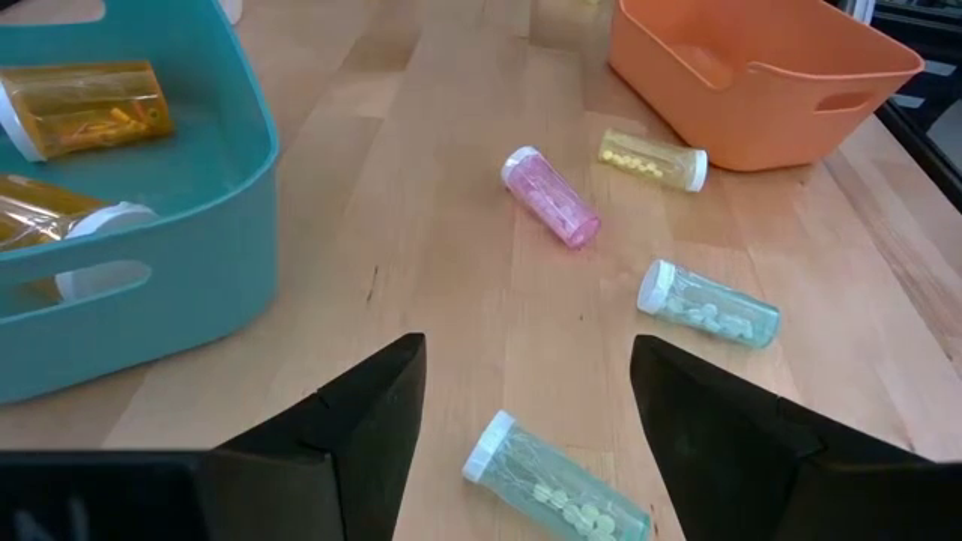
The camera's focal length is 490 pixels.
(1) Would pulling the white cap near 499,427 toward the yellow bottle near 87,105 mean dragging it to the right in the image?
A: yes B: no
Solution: B: no
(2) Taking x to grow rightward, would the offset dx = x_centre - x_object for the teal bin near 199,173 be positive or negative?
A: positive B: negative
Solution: A: positive
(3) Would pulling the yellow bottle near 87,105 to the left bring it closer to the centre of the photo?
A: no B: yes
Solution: A: no
